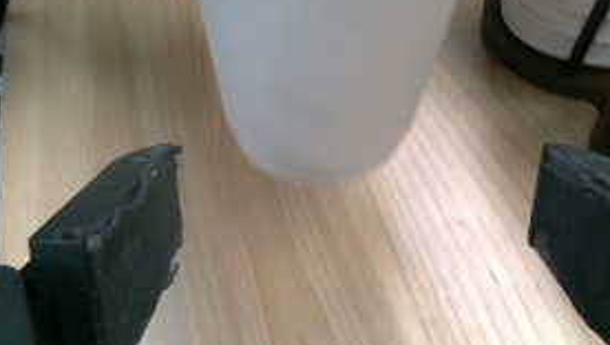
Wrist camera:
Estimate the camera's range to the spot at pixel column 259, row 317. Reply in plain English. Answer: Seen from the camera, the spot at pixel column 259, row 317 lies at a depth of 200 millimeters.
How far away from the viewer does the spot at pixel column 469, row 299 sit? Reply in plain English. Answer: The scene depth at the spot at pixel column 469, row 299 is 191 millimeters.
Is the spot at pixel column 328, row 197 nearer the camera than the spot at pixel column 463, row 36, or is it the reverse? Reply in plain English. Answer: Comparing how far the spot at pixel column 328, row 197 and the spot at pixel column 463, row 36 are from the camera, the nearer is the spot at pixel column 328, row 197.
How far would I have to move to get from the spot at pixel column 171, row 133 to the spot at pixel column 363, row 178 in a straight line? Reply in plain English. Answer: The vector from the spot at pixel column 171, row 133 to the spot at pixel column 363, row 178 has a length of 105 millimeters.
